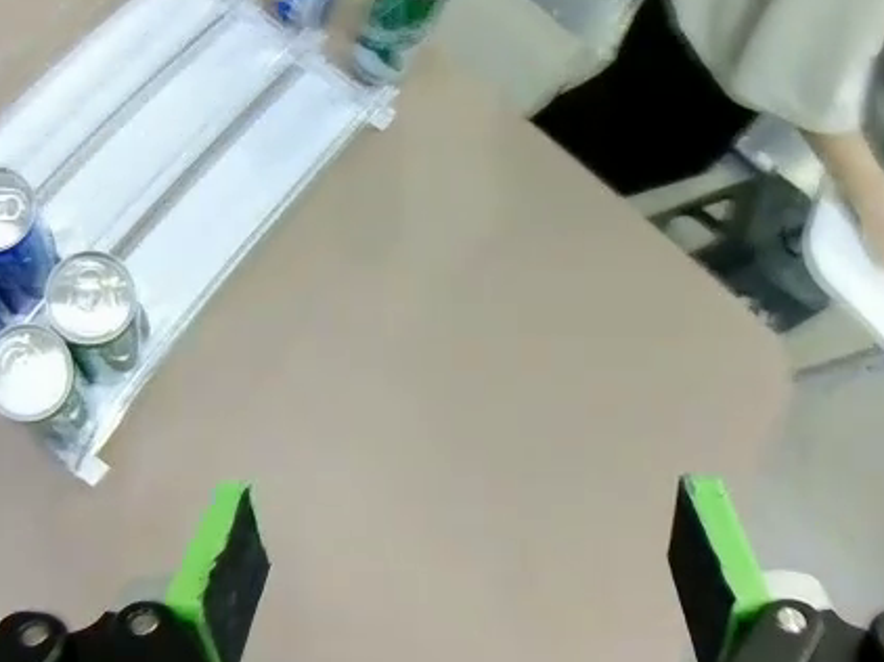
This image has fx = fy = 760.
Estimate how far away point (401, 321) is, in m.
0.580
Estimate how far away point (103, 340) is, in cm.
36.2
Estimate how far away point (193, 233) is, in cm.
53.3
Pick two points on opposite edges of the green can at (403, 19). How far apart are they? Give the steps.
Physical span: about 4.5 cm
Endpoints: (372, 9), (427, 28)
Span in pixels = sqrt((427 - 372)^2 + (28 - 9)^2) = 58 px
